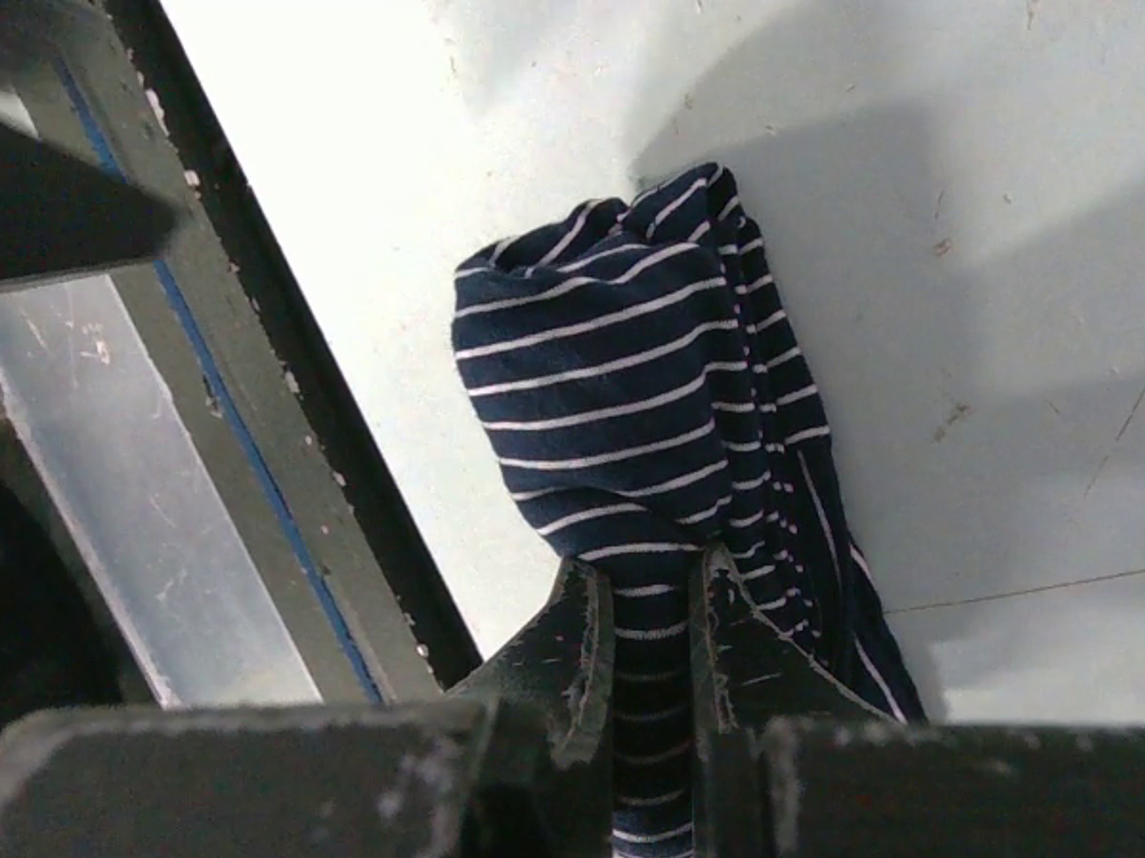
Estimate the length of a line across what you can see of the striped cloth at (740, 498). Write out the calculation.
Physical span ≈ 4.7 cm
Endpoints: (570, 555), (833, 467)
Span in pixels = √((833 − 570)² + (555 − 467)²) = 277 px
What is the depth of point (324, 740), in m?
0.034
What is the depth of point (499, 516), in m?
0.226
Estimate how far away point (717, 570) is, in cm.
12.3
